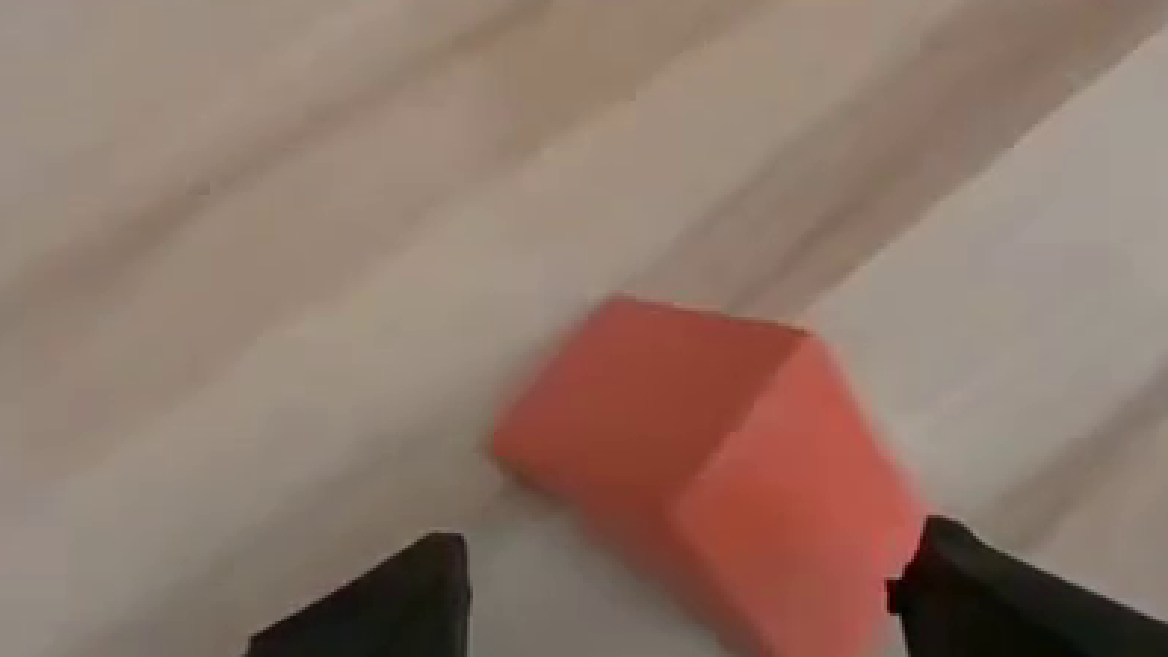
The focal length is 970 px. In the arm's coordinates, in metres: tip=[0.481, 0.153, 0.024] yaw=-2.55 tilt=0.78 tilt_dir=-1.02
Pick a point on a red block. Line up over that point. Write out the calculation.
Red block: pixel (722, 483)
Going straight down, the gripper lands at: (688, 566)
Offset right in the image ≈ 0.004 m
Offset up in the image ≈ 0.007 m
Image right, in the arm's axes = (cos(yaw), sin(yaw)) = (cos(-2.55), sin(-2.55)) = (-0.830, -0.558)
Image up, in the arm's axes = (-sin(yaw), cos(yaw)) = (0.558, -0.830)
Move = offset right × image right + offset up × image up = 0.004 × (-0.830, -0.558) + 0.007 × (0.558, -0.830) = (0.001, -0.008) m
Target = tip + move = (0.481, 0.153) + (0.001, -0.008) = (0.482, 0.145) m
Length of the move = √(0.001² + (-0.008)²) = 0.008 m
Lined up before the move (within 0.02 m)? 0.008 < 0.02, so yes
